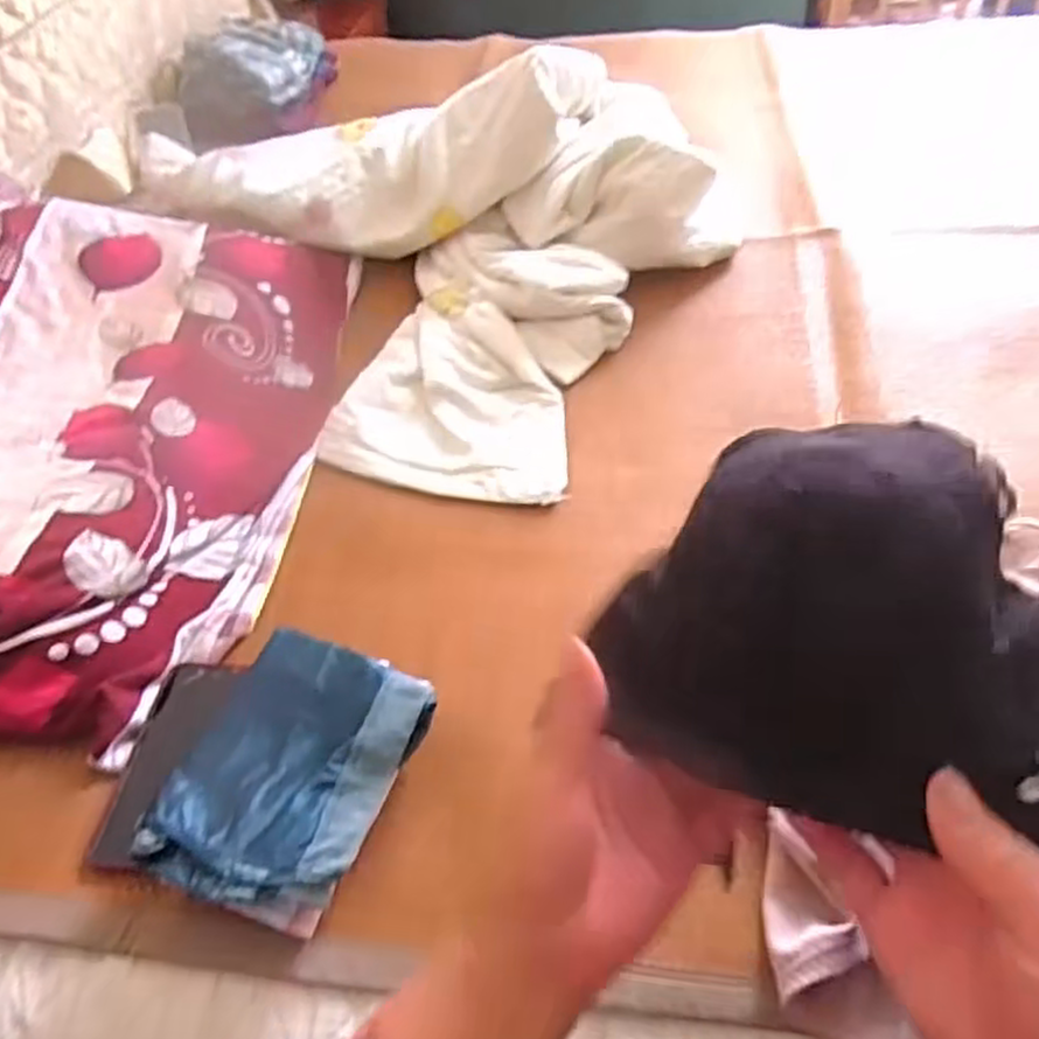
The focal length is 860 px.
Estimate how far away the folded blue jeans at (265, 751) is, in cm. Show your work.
Endpoints: (356, 652), (213, 903)
True size ≈ 19.5 cm
Apparent size = sqrt((356 - 213)^2 + (903 - 652)^2) = 289 px
Depth = focal length * true size / apparent size = 860 * 19.5 / 289 = 58.0 cm
